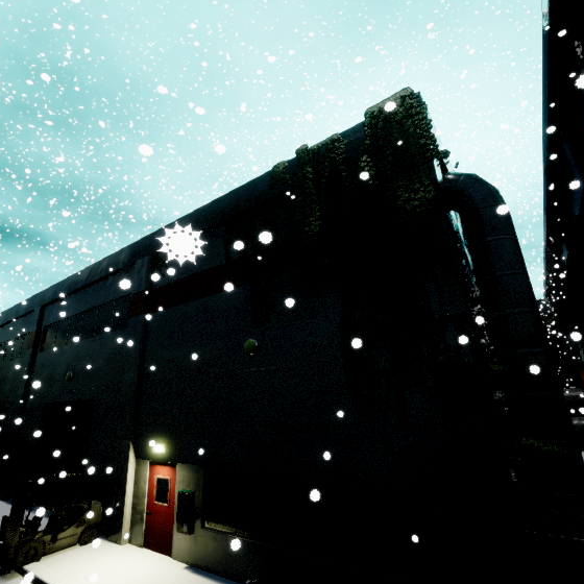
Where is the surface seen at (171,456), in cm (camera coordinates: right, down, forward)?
(-375, 507, 1058)

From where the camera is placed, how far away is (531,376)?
6549mm

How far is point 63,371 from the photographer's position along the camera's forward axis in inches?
647

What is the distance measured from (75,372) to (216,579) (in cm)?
1139

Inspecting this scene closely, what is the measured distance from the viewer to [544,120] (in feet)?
48.5

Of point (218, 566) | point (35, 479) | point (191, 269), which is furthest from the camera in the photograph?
point (35, 479)

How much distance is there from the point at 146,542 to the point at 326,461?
23.5 feet

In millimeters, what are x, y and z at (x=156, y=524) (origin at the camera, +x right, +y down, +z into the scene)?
(-4100, 7001, 10386)

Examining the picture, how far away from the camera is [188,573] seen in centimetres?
884

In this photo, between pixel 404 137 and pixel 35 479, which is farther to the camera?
pixel 35 479

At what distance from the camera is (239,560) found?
8359 mm

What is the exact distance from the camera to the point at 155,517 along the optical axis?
34.4 ft

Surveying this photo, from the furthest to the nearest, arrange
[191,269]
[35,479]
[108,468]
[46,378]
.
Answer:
[46,378] > [35,479] > [191,269] > [108,468]

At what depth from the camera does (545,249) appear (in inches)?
1130

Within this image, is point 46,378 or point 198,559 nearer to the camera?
point 198,559

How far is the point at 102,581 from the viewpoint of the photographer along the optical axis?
8.67m

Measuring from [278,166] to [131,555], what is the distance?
12348 mm

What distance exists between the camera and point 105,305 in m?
15.5

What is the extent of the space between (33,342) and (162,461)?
1364 cm

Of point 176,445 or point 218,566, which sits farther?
point 176,445

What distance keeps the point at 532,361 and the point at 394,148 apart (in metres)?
5.41

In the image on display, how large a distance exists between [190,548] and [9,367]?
19076 millimetres

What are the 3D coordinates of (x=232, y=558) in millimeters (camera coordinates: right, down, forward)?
(-1483, 6556, 8494)
